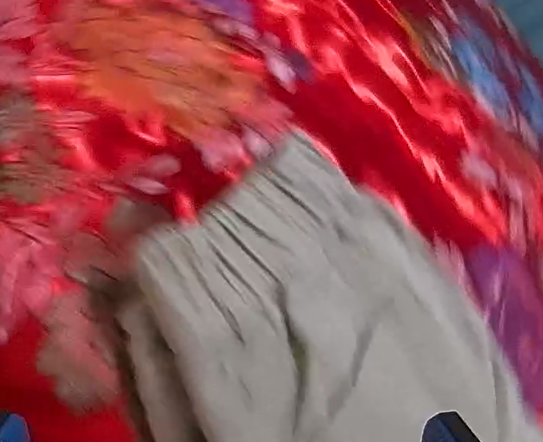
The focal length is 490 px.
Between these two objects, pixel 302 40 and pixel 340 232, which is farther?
pixel 302 40

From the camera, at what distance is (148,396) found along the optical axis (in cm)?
15.3

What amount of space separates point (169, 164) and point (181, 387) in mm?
109

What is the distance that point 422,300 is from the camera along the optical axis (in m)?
0.258

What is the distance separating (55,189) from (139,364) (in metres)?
0.077

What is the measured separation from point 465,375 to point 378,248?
0.089 metres

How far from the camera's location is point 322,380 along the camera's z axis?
19.4 centimetres

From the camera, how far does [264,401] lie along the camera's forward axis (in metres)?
0.172

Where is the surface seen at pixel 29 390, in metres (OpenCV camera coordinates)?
(-0.078, 0.054, 0.138)

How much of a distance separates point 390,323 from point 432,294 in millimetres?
40

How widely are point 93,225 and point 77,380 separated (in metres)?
0.062

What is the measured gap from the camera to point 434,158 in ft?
1.373

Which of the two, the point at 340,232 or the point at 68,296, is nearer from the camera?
the point at 68,296

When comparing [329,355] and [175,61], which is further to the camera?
[175,61]

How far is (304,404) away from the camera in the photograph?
0.183 meters

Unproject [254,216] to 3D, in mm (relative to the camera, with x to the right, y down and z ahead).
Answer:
(-8, -2, 222)

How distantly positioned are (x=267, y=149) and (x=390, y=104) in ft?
0.606

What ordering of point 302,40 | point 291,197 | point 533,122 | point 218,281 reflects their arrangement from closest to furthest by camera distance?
point 218,281 < point 291,197 < point 302,40 < point 533,122

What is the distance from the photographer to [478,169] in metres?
0.477

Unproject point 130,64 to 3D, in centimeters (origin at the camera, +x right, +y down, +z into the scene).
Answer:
(-7.3, -8.5, 24.4)

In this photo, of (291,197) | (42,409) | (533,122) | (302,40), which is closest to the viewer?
(42,409)

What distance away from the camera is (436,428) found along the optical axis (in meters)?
0.097

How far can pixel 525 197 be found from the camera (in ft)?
1.766
